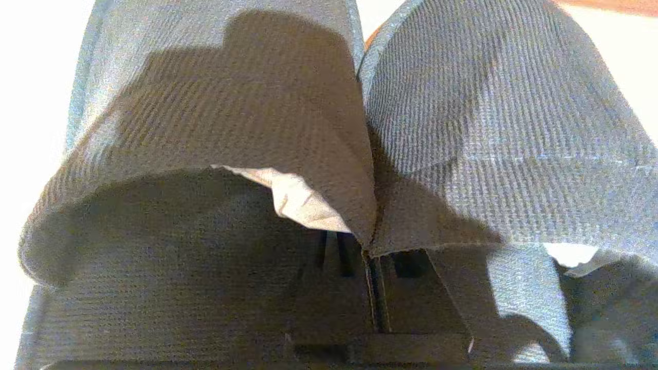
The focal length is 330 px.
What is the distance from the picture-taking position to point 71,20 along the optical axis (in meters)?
0.17

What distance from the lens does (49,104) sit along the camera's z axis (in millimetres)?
178

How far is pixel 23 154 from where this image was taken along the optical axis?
17.9 cm

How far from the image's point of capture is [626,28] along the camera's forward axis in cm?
18.7

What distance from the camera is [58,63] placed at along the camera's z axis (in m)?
0.18

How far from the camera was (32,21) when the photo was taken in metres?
0.17

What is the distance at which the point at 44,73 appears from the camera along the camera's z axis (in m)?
0.18
